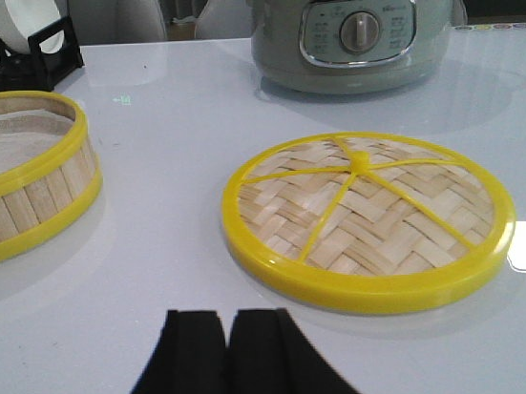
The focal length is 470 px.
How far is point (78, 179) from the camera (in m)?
0.413
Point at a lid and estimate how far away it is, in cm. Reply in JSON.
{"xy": [368, 217], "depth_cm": 32.5}
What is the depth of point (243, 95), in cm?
61.2
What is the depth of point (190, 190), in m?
0.439
